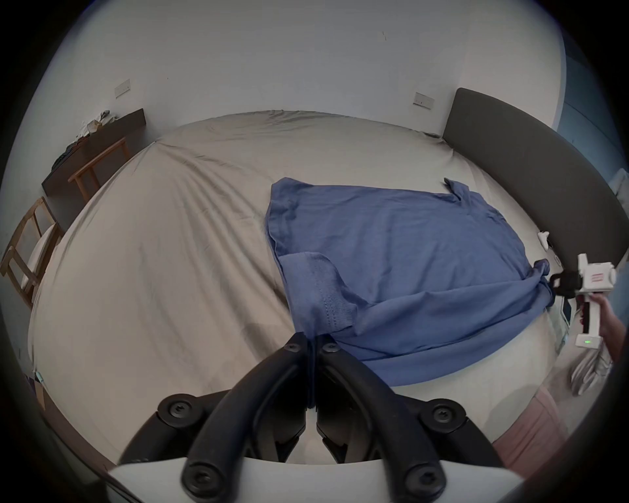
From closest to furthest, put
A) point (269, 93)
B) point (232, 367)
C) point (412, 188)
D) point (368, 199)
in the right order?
1. point (232, 367)
2. point (368, 199)
3. point (412, 188)
4. point (269, 93)

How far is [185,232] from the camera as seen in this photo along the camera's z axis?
264 mm

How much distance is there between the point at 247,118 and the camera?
82.6 centimetres

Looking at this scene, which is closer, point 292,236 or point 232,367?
point 232,367

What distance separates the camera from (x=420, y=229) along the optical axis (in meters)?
0.30

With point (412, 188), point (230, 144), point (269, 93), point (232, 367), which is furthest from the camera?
point (269, 93)

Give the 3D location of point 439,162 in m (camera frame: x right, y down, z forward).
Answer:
(0.539, -0.391, 0.632)

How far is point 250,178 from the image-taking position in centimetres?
38.1

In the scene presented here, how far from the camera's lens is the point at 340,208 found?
0.32 metres

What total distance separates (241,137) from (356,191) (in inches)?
21.22

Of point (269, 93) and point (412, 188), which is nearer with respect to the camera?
point (412, 188)

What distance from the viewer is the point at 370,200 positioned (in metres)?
0.34

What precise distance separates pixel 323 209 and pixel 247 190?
6.49 inches

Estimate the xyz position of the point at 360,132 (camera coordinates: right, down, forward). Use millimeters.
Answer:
(211, -561, 737)

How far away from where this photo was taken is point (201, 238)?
25.8cm

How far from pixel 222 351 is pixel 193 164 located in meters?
0.52

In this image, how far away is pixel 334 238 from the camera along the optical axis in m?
0.27

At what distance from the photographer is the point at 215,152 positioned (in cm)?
49.5

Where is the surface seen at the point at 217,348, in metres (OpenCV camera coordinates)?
(-0.104, 0.102, 0.164)

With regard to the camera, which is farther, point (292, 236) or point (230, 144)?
point (230, 144)

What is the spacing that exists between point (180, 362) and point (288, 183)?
33.8 cm

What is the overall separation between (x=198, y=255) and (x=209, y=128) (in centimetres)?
90.0

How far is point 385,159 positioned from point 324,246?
0.46 m
